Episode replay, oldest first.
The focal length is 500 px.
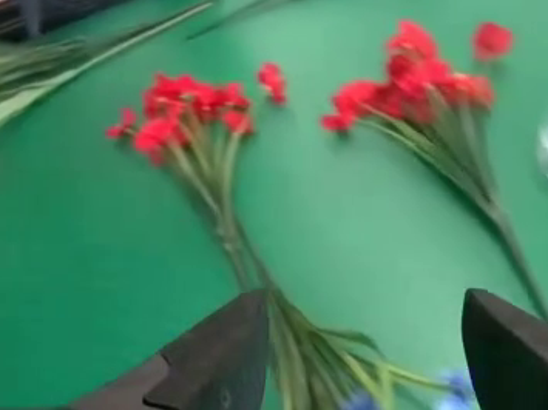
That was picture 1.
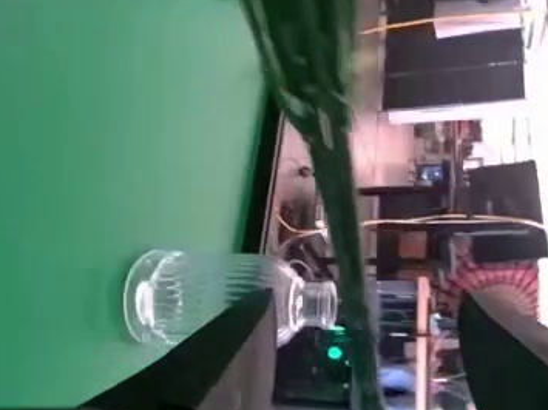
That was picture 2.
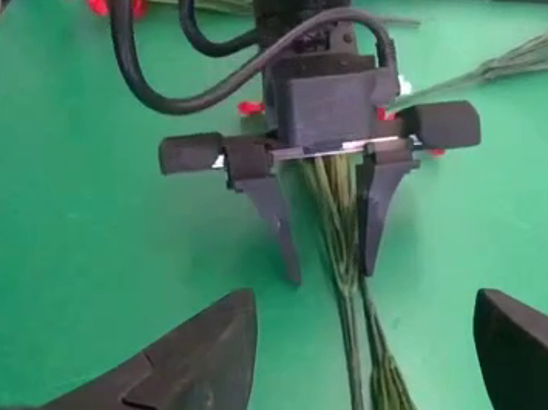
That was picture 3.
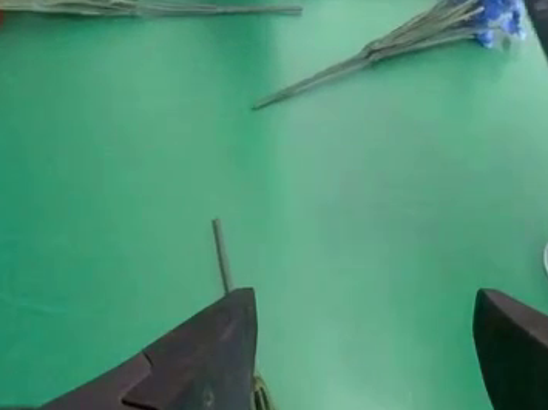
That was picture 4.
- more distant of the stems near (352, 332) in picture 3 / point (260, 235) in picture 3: Point (260, 235) in picture 3
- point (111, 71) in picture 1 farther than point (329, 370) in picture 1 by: 25 cm
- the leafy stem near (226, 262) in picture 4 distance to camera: 32 cm
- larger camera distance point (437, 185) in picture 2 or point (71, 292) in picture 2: Point (437, 185) in picture 2
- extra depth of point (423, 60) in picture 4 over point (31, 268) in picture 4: 15 cm
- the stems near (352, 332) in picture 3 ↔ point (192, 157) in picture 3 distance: 14 cm
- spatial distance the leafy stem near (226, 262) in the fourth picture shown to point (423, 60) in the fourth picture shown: 29 cm
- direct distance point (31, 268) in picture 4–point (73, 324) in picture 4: 5 cm
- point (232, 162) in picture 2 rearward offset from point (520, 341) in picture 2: 40 cm
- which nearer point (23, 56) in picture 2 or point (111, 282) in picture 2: Point (23, 56) in picture 2
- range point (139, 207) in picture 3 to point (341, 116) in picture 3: 17 cm
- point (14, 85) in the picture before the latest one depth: 45 cm
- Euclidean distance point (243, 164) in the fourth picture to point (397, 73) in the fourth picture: 18 cm
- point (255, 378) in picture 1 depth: 9 cm
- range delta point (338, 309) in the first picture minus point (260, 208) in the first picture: -6 cm
